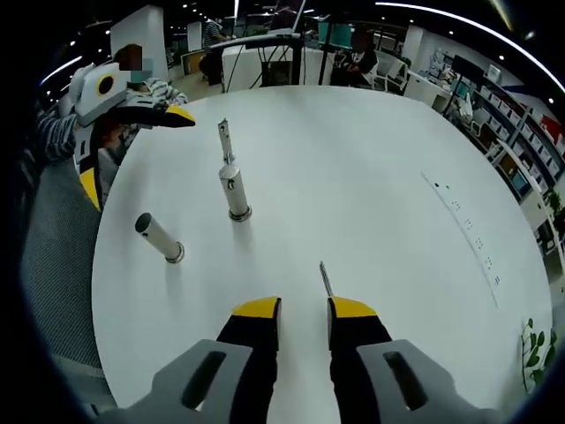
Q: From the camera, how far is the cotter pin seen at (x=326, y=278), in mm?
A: 169 mm
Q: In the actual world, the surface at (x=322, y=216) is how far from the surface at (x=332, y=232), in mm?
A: 22 mm
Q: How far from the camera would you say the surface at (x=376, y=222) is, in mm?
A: 211 mm
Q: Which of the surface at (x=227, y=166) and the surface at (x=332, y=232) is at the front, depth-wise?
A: The surface at (x=227, y=166)
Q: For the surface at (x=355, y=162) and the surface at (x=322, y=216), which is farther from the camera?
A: The surface at (x=355, y=162)
